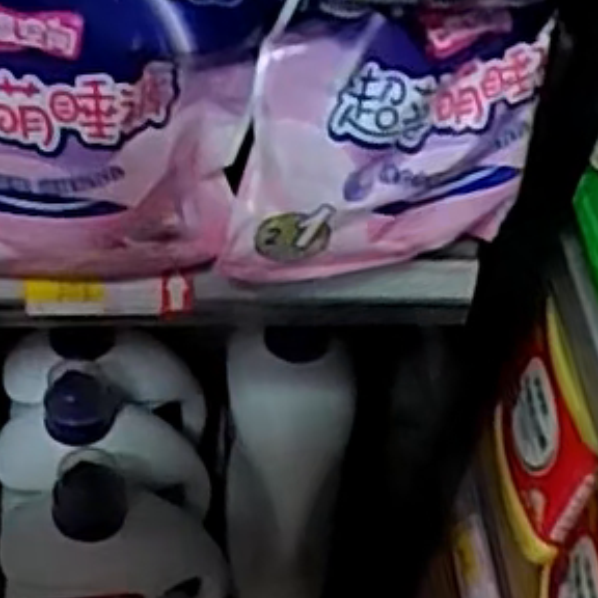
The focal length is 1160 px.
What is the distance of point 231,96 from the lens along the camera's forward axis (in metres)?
0.563

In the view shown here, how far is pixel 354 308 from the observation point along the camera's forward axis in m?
0.696

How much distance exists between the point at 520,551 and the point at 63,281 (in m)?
0.414

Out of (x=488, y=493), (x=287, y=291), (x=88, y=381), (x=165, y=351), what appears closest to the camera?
(x=287, y=291)

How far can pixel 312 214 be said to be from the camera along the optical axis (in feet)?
1.903

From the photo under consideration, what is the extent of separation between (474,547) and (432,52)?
1.468ft

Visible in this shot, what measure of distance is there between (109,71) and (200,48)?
0.152 feet

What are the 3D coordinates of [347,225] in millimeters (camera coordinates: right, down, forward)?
(24, -37, 590)

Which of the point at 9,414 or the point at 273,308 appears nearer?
the point at 273,308

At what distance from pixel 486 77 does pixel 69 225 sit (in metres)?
0.221

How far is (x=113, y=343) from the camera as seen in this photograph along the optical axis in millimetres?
1041

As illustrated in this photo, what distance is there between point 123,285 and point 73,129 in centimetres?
13.1

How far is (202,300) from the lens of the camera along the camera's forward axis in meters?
0.674

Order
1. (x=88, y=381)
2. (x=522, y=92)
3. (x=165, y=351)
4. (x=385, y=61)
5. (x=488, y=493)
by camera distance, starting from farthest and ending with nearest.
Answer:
(x=165, y=351) > (x=88, y=381) > (x=488, y=493) > (x=522, y=92) > (x=385, y=61)

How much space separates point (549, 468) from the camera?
32.38 inches

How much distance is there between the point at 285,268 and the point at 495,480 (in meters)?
0.349

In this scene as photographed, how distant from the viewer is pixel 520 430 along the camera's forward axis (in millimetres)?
846

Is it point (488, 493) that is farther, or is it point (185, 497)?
point (185, 497)

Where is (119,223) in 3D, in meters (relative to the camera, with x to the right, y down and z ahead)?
(-0.091, -0.038, 0.586)

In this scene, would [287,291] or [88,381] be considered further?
[88,381]

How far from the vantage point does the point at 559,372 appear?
76.5 centimetres

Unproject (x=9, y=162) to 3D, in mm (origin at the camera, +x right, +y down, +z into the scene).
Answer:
(-139, -65, 555)

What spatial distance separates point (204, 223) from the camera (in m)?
0.635
